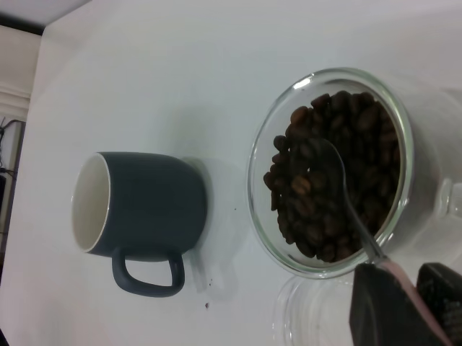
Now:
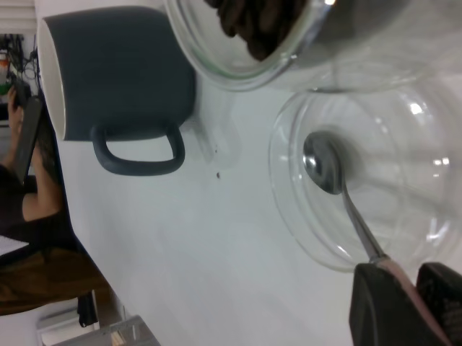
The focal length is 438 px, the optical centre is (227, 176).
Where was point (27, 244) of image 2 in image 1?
out of view
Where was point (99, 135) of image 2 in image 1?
[121, 254]
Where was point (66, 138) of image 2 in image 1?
[90, 251]
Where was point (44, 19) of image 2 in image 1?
[100, 152]
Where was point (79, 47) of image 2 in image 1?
[129, 183]
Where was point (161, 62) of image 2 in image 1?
[184, 205]
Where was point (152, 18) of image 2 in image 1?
[183, 168]
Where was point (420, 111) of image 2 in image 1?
hidden
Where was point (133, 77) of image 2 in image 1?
[162, 213]
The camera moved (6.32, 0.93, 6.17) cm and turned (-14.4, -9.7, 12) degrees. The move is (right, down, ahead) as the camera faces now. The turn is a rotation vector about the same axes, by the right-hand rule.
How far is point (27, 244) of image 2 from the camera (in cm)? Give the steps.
In image 1: out of view, so can't triangulate
Estimated depth ≈ 199.2 cm
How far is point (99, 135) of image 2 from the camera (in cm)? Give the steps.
In image 1: (121, 254)
Lens distortion: small
With the camera's turn undone = (121, 254) rotated by (14.4, 9.7, -12) degrees = (204, 155)
Disparity in x = 204 - 99 = 105 px
Pixels from centre = 204 - 227 = -23 px
Depth = (focal length · move right - pixels from centre · move ahead) / disparity = (438 · 6.32 - (-23) · 6.17) / 105 = (2768.16 - (-141.91)) / 105 = 2910.07 / 105 = 27.7 cm
